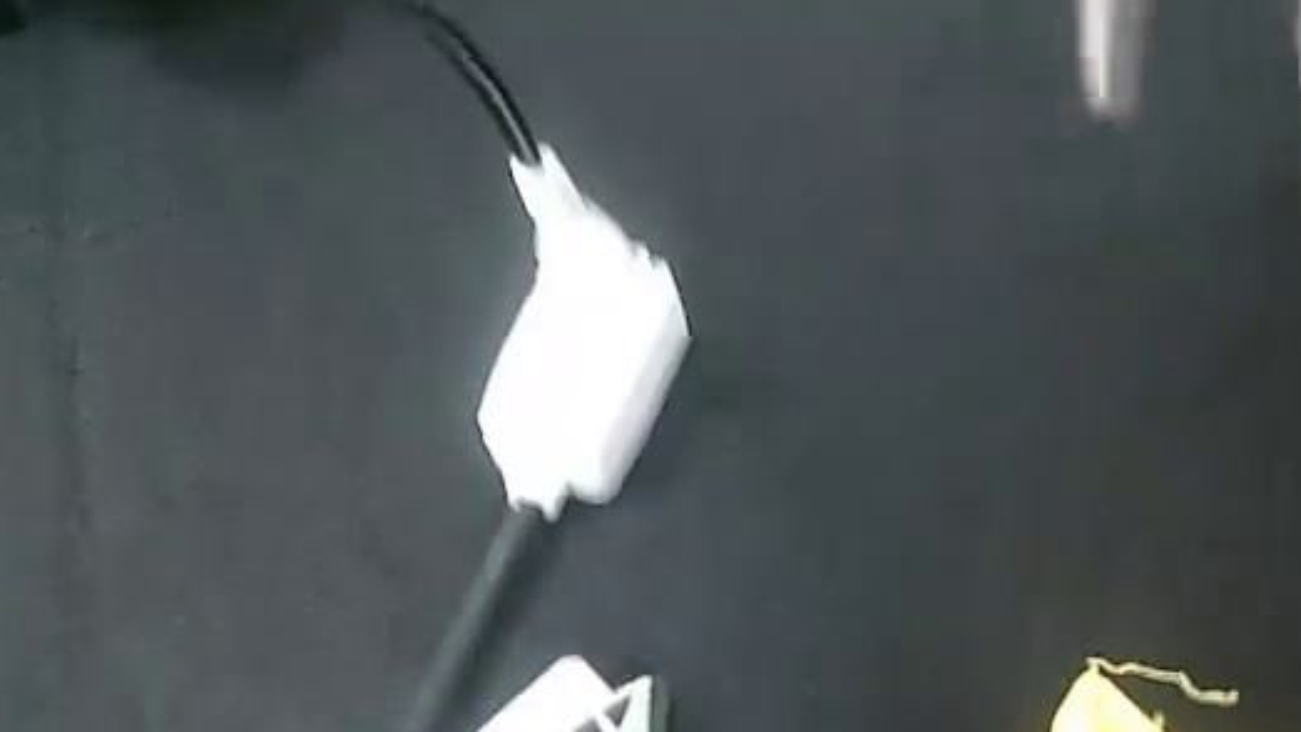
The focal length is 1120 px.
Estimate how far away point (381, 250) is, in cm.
29.0
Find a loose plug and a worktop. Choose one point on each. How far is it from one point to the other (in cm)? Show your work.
Loose plug: at (585, 387), depth ≈ 23.2 cm
Worktop: at (1065, 387), depth ≈ 23.7 cm
Difference in the image plane ≈ 10.0 cm
Depth difference = 23.7 - 23.2 = 0.5 cm
Straight-line distance = sqrt(difference in the image plane^2 + depth difference^2) = sqrt(10.0^2 + 0.5^2) = 10.0 cm
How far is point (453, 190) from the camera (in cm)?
29.7
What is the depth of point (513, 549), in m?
0.235
